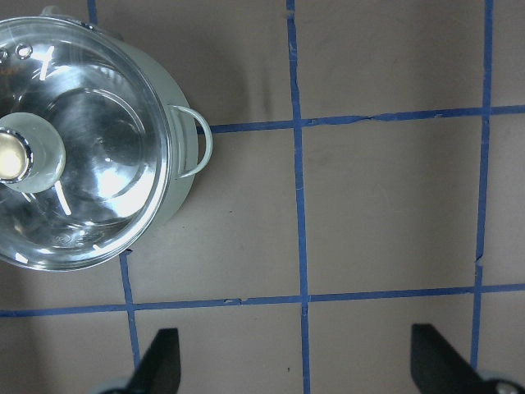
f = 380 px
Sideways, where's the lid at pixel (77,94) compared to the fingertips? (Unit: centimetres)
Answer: 21.9 left
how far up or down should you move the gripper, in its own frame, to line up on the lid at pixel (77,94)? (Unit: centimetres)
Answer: 14.7 up
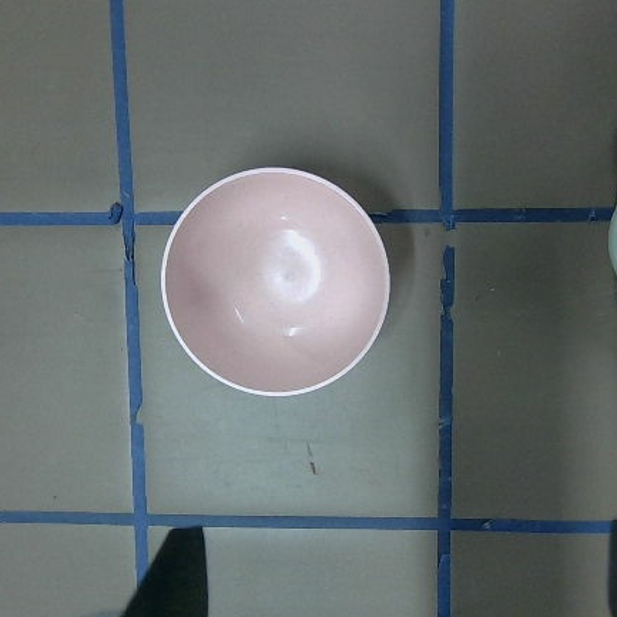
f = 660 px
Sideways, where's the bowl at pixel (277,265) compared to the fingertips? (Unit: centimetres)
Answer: 6.8 left
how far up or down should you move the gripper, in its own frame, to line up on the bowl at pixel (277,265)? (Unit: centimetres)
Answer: 5.1 up
